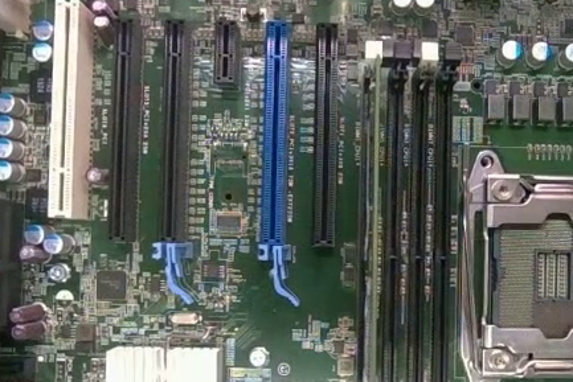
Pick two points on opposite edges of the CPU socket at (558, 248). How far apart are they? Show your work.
Real span ≈ 8.3 cm
Endpoints: (557, 376), (559, 175)
Apparent span = √((559 − 557)² + (376 − 175)²) = 201 px
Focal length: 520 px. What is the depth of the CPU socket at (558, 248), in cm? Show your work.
Depth = focal length × real span / apparent span = 520 × 8.3 / 201 = 21.5 cm
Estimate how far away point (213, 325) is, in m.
0.214
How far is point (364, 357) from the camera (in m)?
0.206
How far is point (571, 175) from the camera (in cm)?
21.9
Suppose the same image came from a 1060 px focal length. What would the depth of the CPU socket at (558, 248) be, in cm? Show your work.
Depth = focal length × real span / apparent span = 1060 × 8.3 / 201 = 43.8 cm
